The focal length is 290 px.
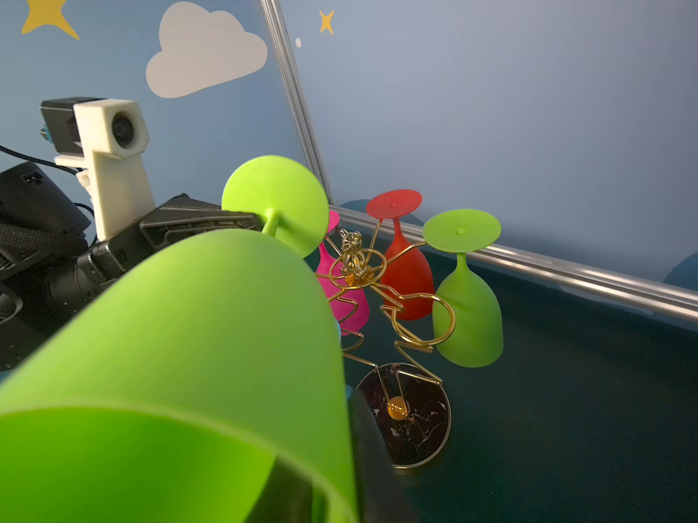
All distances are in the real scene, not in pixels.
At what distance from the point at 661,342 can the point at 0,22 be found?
1152mm

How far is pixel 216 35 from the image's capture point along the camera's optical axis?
634 mm

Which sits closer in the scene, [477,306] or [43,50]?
[477,306]

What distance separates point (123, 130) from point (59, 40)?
557mm

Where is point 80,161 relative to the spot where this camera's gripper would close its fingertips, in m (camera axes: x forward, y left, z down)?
(0.078, 0.167, -0.105)

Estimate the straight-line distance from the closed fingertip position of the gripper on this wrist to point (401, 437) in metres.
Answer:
0.423

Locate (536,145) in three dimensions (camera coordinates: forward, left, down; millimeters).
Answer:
(506, -310, -183)

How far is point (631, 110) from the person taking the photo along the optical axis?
1.352 feet

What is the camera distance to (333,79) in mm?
695

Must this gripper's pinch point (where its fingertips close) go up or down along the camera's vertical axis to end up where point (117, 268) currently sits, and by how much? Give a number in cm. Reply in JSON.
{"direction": "up", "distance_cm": 3.9}

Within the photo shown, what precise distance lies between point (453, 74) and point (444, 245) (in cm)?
37.2

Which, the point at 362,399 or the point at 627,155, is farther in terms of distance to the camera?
the point at 627,155

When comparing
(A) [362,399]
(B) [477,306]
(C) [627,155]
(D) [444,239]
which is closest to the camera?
(A) [362,399]

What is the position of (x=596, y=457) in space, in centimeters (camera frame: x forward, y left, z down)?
(41.5, -30.6, 22.7)

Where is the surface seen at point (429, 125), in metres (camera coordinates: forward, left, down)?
(0.605, -0.164, -0.265)

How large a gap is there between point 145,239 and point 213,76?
2.112 feet

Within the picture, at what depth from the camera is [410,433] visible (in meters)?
0.463

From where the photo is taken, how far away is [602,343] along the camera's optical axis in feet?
1.699

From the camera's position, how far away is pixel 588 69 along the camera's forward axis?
1.351 ft

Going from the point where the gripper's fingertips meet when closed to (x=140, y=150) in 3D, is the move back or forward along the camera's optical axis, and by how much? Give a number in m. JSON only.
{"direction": "forward", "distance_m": 0.090}

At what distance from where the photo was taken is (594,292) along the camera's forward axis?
1.774 feet

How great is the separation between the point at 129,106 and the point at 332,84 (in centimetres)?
62.7

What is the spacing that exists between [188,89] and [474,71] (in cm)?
60.1

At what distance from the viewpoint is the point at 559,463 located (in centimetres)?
41.8

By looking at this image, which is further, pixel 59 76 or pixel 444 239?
pixel 59 76

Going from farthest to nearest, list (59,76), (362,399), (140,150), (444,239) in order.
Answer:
(59,76), (444,239), (140,150), (362,399)

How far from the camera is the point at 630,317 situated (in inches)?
21.17
